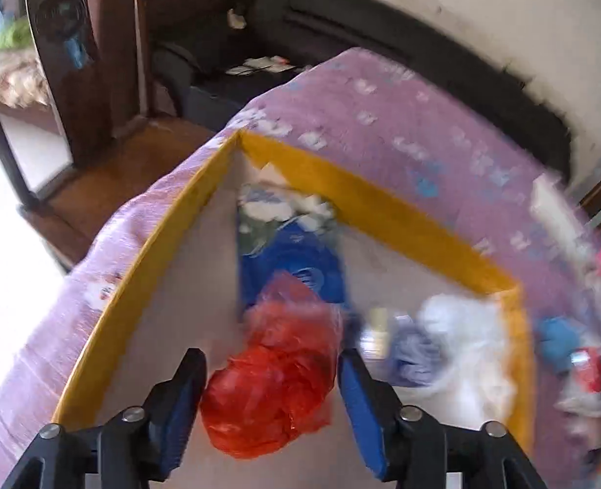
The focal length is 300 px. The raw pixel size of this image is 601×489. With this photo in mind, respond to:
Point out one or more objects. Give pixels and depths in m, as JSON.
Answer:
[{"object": "red plastic bag", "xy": [274, 388], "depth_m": 0.097}, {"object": "blue packet", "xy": [293, 266], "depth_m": 0.136}, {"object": "yellow-rimmed tray", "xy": [97, 333], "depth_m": 0.081}, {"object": "purple flowered cloth", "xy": [421, 142], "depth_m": 0.341}]

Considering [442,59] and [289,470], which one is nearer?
[289,470]

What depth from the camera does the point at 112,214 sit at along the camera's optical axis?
1.520 feet

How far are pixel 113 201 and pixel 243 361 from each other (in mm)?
514

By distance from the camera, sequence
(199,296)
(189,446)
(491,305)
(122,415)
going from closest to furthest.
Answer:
1. (122,415)
2. (189,446)
3. (199,296)
4. (491,305)

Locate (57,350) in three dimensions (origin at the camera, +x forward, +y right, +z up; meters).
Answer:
(0.103, -0.116, -0.048)

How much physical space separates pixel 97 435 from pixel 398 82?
574 millimetres

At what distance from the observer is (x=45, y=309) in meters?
0.116

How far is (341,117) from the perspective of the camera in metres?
0.297

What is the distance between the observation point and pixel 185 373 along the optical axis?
0.289ft

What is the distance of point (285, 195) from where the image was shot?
16.4 cm

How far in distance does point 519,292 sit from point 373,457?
19.0 cm

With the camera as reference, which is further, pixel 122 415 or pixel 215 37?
pixel 215 37

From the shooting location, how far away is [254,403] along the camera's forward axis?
0.093 m

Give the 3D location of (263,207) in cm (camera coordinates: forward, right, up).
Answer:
(15.2, -1.9, 1.9)

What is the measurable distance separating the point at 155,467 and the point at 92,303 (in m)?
0.101

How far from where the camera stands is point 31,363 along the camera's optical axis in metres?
0.095

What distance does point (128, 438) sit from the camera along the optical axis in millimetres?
54
